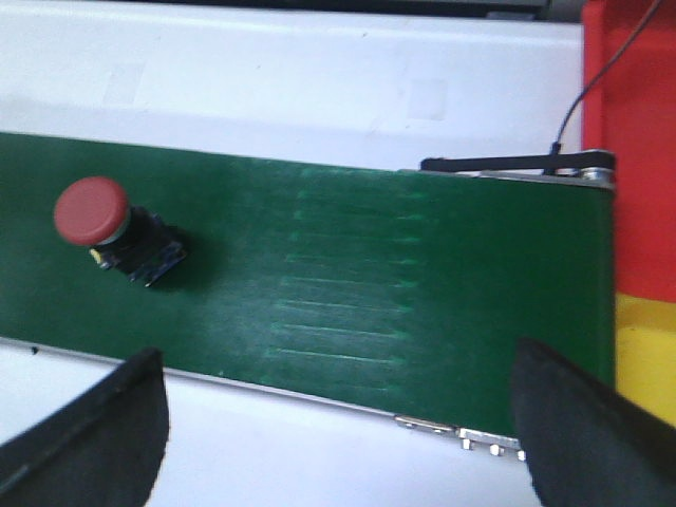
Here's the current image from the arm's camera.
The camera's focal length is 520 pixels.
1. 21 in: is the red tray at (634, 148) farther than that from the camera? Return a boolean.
false
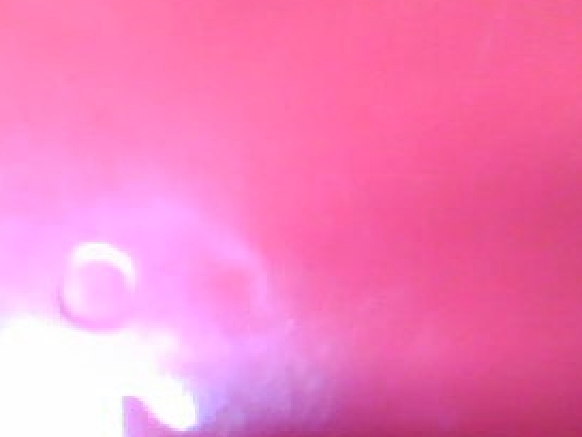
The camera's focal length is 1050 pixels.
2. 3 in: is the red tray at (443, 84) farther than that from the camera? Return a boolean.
true
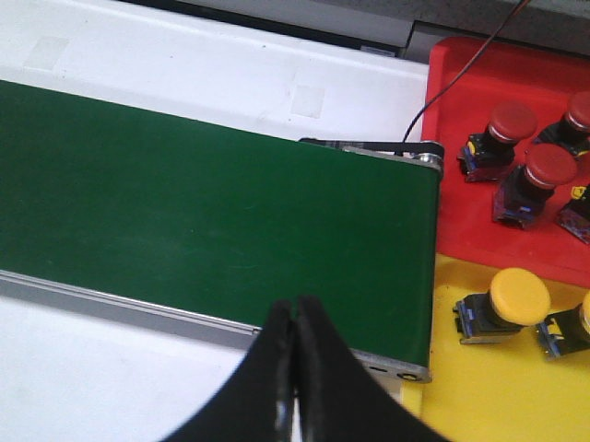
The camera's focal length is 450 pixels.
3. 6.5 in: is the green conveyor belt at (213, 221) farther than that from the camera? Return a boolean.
true
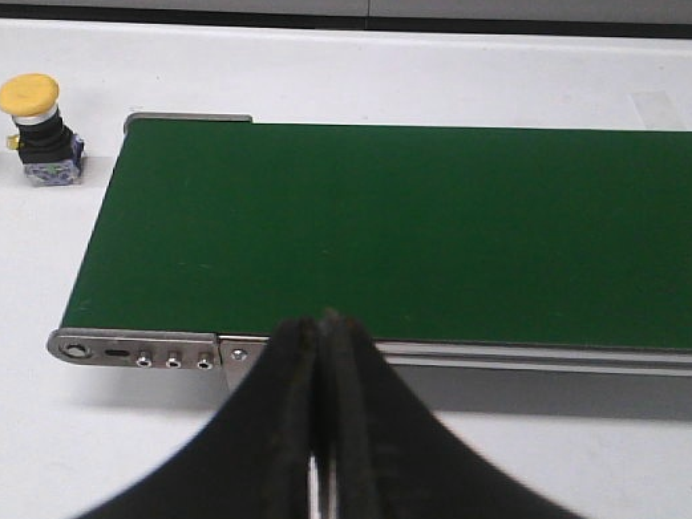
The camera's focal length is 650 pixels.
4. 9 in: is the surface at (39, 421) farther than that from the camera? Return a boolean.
true
